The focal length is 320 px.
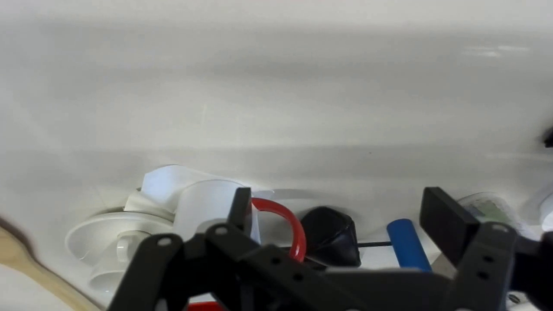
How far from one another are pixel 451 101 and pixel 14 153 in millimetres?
334

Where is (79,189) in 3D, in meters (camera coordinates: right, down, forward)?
(-0.172, 0.030, 0.279)

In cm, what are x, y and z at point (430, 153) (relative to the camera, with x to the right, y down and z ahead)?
(13.6, -0.2, 28.0)

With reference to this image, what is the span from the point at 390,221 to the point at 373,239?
0.040m

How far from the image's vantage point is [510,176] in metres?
0.315

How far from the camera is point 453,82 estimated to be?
227mm

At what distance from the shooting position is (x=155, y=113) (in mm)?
226

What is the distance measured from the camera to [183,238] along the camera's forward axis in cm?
25.0

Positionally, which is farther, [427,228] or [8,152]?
[8,152]

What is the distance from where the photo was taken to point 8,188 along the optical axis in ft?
0.889

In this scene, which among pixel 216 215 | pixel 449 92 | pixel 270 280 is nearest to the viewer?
pixel 270 280

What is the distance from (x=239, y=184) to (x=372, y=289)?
0.691 ft

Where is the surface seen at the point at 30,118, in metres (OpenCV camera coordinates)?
(-0.170, -0.026, 0.221)

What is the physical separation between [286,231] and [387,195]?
116 mm

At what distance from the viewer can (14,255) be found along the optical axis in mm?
324

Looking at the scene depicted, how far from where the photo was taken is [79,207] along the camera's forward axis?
297mm

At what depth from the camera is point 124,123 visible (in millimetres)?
231

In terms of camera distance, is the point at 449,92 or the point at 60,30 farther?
the point at 449,92

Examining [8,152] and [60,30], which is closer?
[60,30]

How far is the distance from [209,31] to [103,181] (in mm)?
168

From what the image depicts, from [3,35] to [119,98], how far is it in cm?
6.6

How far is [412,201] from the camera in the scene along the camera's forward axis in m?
0.334

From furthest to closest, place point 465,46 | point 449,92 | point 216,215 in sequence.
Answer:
point 216,215, point 449,92, point 465,46
